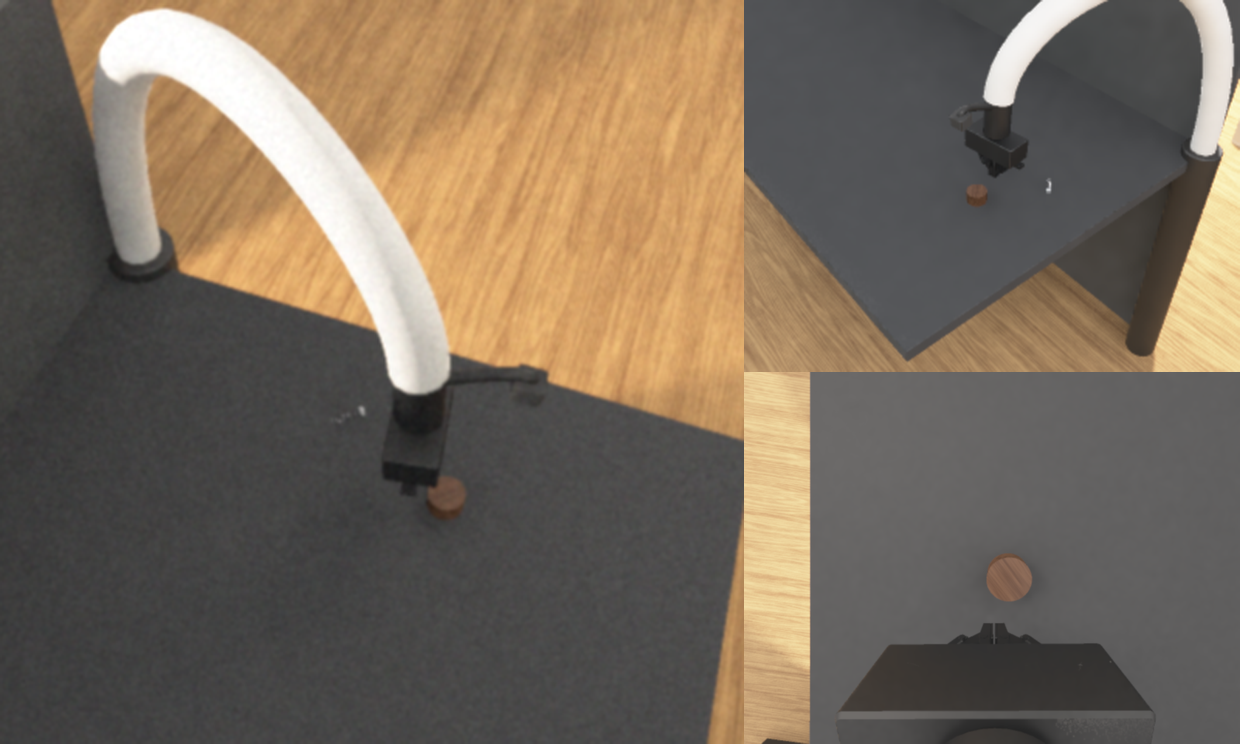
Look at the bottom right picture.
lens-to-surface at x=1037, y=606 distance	9.0 in
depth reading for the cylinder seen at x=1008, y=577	7.8 in
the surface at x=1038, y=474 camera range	8.1 in
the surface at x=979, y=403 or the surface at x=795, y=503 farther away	The surface at x=795, y=503
